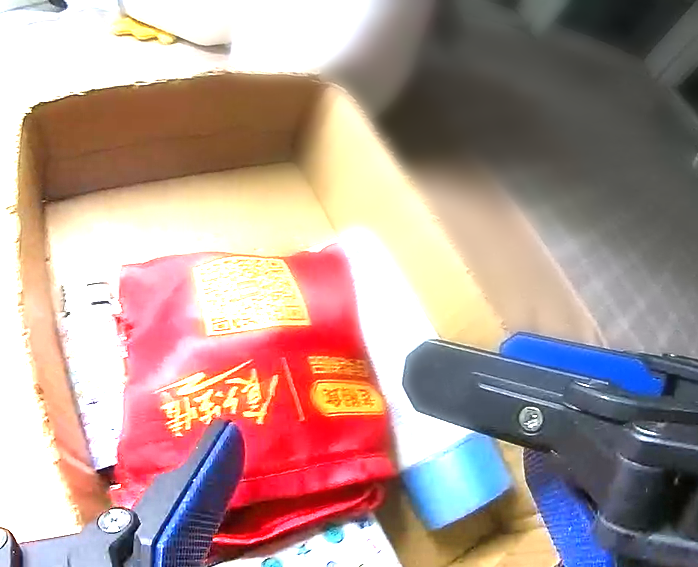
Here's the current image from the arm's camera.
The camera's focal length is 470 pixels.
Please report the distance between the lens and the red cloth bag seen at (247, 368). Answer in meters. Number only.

0.15

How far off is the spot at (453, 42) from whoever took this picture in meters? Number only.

0.27

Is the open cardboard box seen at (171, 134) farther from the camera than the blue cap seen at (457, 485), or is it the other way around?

open cardboard box

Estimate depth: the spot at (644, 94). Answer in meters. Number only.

0.84

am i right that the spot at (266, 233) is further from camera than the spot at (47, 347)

yes

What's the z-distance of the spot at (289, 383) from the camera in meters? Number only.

0.15

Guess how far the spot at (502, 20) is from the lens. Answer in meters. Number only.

0.64

